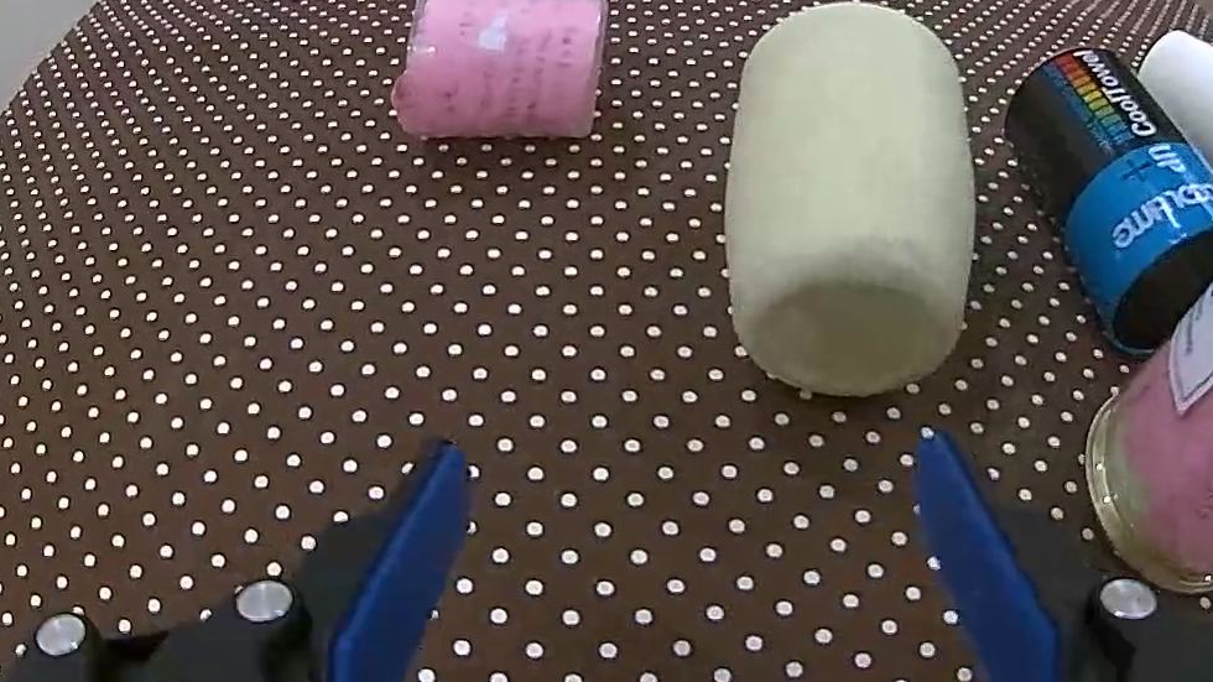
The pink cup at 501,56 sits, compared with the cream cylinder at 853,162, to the left in the photo.
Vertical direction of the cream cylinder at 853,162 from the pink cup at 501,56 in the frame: down
